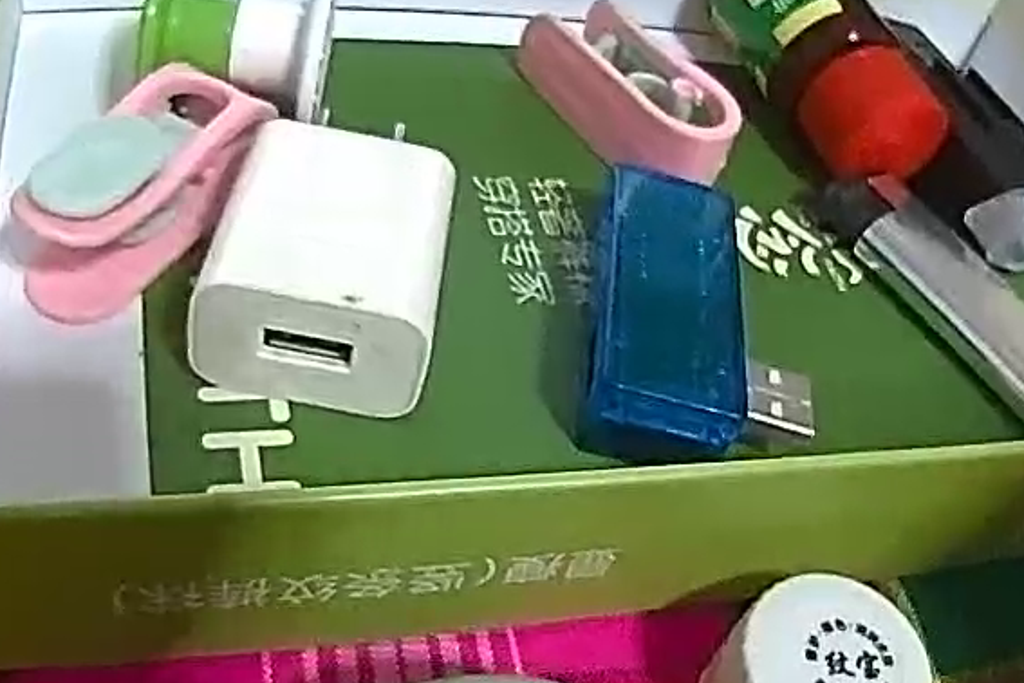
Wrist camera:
- After turning the image a quarter turn clockwise, would the white charger sit above or below the small white cap at column 820, row 676? Format: JSON
- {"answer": "above"}
- Which way should a virtual pan shift the view, left or right, so that the white charger drifts toward the edge? Format: JSON
- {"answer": "right"}
- Ignoring the half of the frame that the part of the green-walled box at column 98, row 555 is missing from, which half remains to look at, left or right? Format: JSON
- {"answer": "left"}
- In top-left-origin pixel coordinates, would checking whether the y of the small white cap at column 820, row 676 exceeds the y of the white charger return true? Format: JSON
- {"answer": "yes"}
- Suppose the image is a map with north at the bottom. Is the small white cap at column 820, row 676 north of the white charger? Format: JSON
- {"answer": "yes"}
